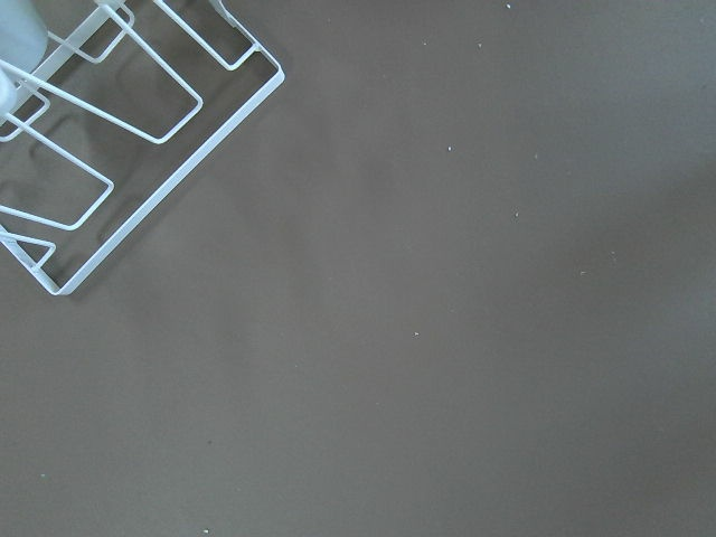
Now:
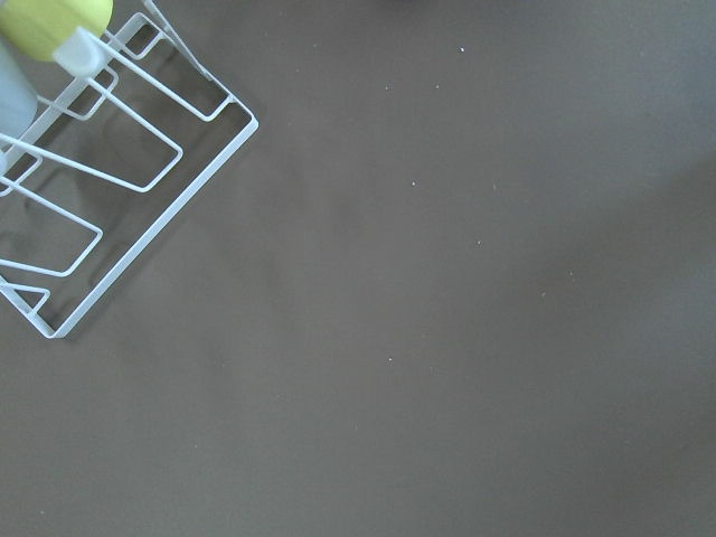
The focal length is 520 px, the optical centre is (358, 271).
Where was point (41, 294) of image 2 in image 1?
[47, 248]
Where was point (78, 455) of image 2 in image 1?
[82, 419]
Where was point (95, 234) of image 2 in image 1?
[106, 186]
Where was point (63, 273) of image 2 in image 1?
[70, 226]
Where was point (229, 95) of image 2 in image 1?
[255, 43]
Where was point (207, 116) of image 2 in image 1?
[230, 65]
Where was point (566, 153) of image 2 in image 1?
[614, 124]
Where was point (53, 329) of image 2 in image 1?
[58, 286]
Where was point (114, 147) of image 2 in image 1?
[128, 93]
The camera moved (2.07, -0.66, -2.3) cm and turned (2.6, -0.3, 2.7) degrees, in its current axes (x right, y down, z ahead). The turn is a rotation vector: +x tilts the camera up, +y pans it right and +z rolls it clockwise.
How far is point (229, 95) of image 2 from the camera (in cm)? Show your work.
In image 1: (255, 43)
Lens distortion: small
Corrected for the turn = (255, 43) rotated by (-2.6, 0.3, -2.7) degrees = (250, 76)
Parallax in x = 250 - 229 = 21 px
Pixels from centre = 250 - 358 = -108 px
Depth = (focal length · move right - pixels from centre · move ahead) / parallax = (520 · 2.07 - (-108) · (-2.3)) / 21 = (1076.4 - 248.4) / 21 = 828 / 21 = 39.4 cm
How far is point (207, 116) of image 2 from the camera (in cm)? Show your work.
In image 1: (230, 65)
Lens distortion: small
Corrected for the turn = (230, 65) rotated by (-2.6, 0.3, -2.7) degrees = (226, 98)
Parallax in x = 226 - 207 = 19 px
Pixels from centre = 226 - 358 = -132 px
Depth = (focal length · move right - pixels from centre · move ahead) / parallax = (520 · 2.07 - (-132) · (-2.3)) / 19 = (1076.4 - 303.6) / 19 = 772.8 / 19 = 40.7 cm
